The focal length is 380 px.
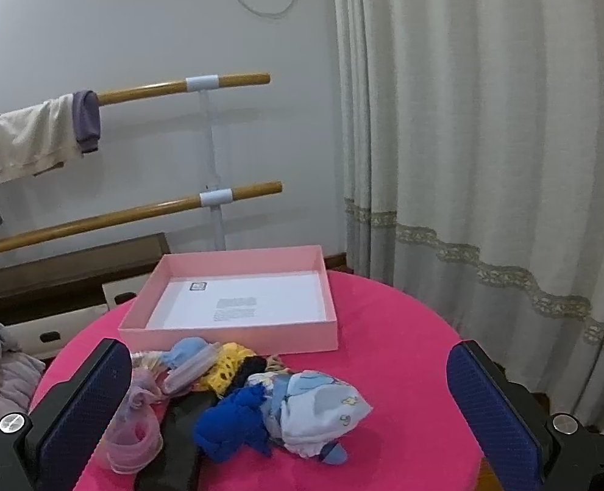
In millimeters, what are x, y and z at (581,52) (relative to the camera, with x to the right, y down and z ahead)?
(730, -489, 678)

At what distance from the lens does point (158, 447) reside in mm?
300

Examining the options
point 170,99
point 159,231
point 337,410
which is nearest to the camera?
point 337,410

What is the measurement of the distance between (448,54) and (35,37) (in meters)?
1.693

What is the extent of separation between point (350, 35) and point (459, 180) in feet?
2.735

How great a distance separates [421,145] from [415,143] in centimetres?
2.7

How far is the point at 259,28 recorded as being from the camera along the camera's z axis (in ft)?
5.340

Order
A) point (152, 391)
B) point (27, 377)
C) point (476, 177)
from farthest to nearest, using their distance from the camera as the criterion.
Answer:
point (476, 177), point (27, 377), point (152, 391)

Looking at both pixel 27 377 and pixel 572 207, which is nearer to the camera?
pixel 27 377

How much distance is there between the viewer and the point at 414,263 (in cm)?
164.8

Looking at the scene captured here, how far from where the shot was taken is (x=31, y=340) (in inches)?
50.98

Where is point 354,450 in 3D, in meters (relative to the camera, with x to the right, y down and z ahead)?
(0.053, 0.202, 0.331)

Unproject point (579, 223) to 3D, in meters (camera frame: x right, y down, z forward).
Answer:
(0.796, -0.057, 0.863)

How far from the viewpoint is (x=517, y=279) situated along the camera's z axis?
117.9cm

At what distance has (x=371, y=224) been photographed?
1793mm

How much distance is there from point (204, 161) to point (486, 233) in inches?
51.34

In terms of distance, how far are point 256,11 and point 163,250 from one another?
1.228 metres

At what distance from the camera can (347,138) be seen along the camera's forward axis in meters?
1.872

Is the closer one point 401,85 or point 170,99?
point 401,85

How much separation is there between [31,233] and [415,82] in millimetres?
1620

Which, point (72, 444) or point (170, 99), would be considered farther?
point (170, 99)

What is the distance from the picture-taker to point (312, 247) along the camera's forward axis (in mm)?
683

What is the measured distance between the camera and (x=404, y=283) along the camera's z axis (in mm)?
1707
